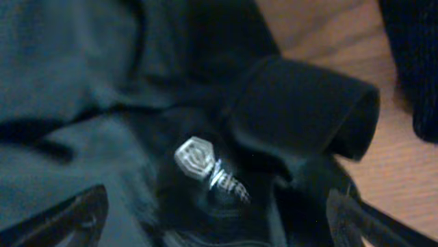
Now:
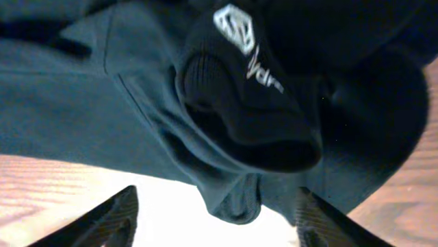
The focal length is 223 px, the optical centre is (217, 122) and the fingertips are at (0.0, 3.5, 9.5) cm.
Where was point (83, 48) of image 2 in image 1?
[70, 149]
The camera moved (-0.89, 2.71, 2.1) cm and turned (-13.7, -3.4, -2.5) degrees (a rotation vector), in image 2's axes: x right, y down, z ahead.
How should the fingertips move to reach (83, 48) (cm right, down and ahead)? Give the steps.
Match in image 1: (70, 149)
Lens distortion: small
Corrected for the turn = (70, 149) rotated by (13.7, 3.4, 2.5) degrees = (88, 89)
Shift in y = 89 - 48 = 41 px
Pixels from centre = 89 - 122 = -33 px
Depth = (focal length * move down - pixels from centre * move ahead) / shift = (223 * 2.71 - (-33) * 2.1) / 41 = (604.33 - (-69.3)) / 41 = 673.63 / 41 = 16.4 cm
Right of the camera = (x - centre x) * depth / focal length = (83 - 217) * 16.4 / 223 = -9.9 cm
Down from the camera = (y - centre y) * depth / focal length = (48 - 122) * 16.4 / 223 = -5.4 cm
From the fingertips = (right, down, depth) - fingertips = (-9.9, -5.4, 16.4) - (0.0, 3.5, 9.5) = (-9.9, -8.9, 6.9) cm
Would closing now pinch that exact spot? no
